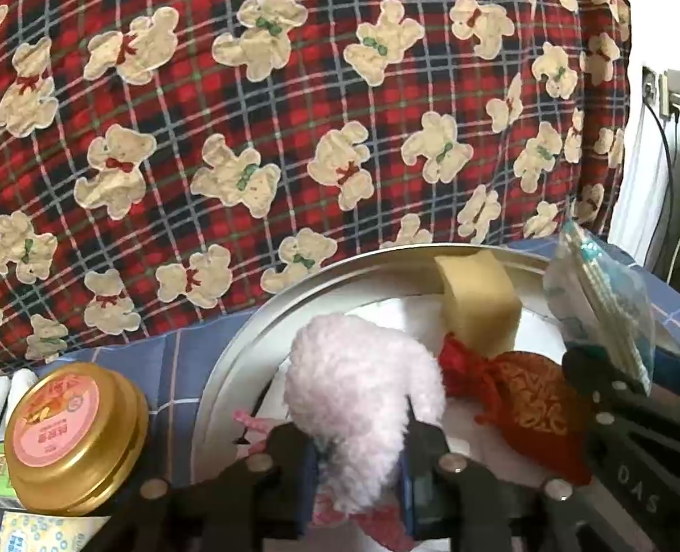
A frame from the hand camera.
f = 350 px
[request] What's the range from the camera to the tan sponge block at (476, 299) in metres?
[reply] Approximately 0.205 m.
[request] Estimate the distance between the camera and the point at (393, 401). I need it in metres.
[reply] Approximately 0.097 m.
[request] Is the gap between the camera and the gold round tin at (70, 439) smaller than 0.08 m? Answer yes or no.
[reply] No.
